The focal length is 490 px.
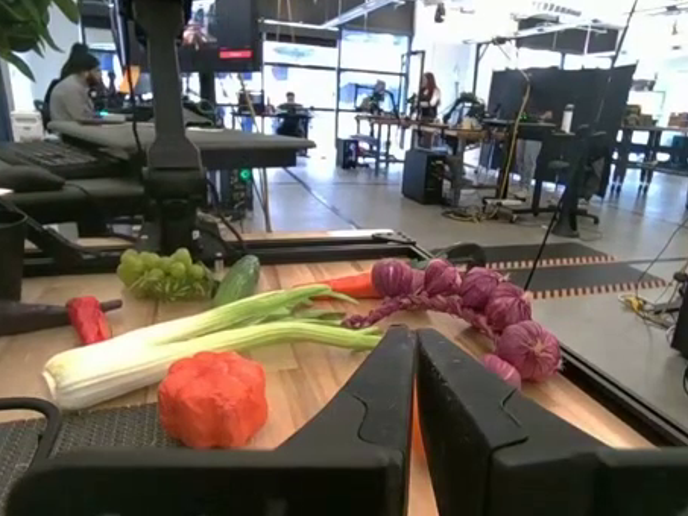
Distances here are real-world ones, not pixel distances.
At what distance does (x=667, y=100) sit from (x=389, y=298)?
18.919 feet

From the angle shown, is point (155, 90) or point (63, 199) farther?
point (63, 199)

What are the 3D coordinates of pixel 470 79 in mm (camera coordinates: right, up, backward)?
(1489, 2097, -5717)

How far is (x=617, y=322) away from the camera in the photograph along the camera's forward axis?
2664 mm

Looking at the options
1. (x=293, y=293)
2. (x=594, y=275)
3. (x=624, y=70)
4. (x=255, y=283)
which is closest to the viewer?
(x=293, y=293)

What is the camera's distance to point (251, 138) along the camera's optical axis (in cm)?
117.4

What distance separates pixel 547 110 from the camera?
4.46m

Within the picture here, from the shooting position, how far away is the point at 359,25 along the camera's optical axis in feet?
18.97

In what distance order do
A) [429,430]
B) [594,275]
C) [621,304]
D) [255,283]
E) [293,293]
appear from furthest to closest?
[594,275] → [621,304] → [255,283] → [293,293] → [429,430]

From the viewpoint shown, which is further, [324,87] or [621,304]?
[324,87]

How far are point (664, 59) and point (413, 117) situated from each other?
8.792 feet

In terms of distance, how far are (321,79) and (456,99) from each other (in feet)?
5.45

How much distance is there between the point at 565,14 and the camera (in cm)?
524.9

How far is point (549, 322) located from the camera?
2635 mm

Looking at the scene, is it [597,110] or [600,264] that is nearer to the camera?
[600,264]

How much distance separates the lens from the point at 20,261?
0.59 metres

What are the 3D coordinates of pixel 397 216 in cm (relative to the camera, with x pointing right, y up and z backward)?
(53.0, 40.9, -483.6)

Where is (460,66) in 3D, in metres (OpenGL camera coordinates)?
(1.389, 2.270, -5.751)

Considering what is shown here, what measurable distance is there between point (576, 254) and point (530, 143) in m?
1.44

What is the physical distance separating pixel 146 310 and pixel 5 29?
0.31 meters

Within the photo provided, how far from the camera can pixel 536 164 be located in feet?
15.22

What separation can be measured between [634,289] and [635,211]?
100.50 inches

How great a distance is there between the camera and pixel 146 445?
368mm
